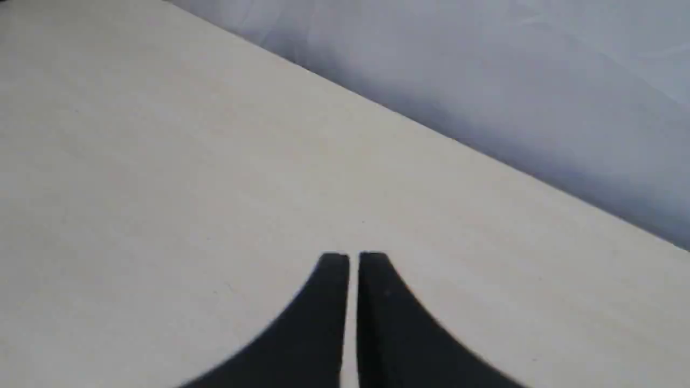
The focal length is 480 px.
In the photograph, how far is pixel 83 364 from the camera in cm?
38.2

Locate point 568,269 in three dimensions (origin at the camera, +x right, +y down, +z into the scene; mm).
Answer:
(257, 101, 559)

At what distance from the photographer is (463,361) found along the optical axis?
0.232 ft

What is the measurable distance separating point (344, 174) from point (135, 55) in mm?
378

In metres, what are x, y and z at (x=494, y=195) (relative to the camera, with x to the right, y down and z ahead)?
(0.197, 0.017, 0.637)

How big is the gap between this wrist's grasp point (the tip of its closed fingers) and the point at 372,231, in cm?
42.8

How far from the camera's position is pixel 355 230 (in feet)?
1.781

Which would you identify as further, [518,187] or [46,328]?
[518,187]

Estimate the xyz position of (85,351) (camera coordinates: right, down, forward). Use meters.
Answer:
(-0.209, 0.136, 0.390)

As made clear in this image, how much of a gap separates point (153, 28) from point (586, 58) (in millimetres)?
648

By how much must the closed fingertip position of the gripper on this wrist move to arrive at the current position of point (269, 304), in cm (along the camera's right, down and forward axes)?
(-7.4, 8.8, 33.1)

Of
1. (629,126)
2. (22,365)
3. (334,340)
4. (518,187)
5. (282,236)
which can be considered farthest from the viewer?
(518,187)

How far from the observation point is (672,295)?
21.97 inches

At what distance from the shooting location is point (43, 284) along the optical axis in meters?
0.425

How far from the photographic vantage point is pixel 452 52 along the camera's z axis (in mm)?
658

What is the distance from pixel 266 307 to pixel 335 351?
393mm

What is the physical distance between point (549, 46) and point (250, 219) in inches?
16.21

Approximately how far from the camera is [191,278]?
457 mm

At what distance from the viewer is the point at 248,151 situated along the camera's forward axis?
24.03 inches

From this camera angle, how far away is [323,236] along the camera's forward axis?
52.7cm

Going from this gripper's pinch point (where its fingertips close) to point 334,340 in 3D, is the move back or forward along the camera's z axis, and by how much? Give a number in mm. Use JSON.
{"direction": "back", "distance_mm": 44}

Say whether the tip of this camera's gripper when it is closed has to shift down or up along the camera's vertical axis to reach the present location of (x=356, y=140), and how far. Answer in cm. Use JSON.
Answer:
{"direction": "up", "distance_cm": 8.4}

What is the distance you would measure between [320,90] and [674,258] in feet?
1.741

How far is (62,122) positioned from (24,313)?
0.269 metres

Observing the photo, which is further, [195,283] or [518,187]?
[518,187]

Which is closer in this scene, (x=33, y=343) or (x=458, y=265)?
(x=33, y=343)

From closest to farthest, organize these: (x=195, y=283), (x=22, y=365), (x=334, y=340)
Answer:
(x=334, y=340), (x=22, y=365), (x=195, y=283)
